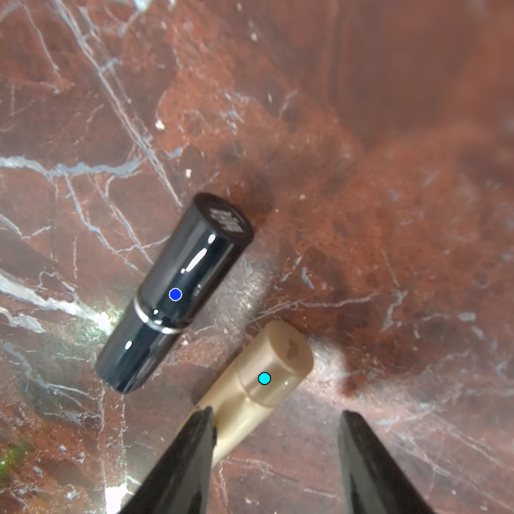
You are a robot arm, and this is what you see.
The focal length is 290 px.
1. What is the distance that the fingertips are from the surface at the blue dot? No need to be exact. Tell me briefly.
Around 5 centimetres, I'd say.
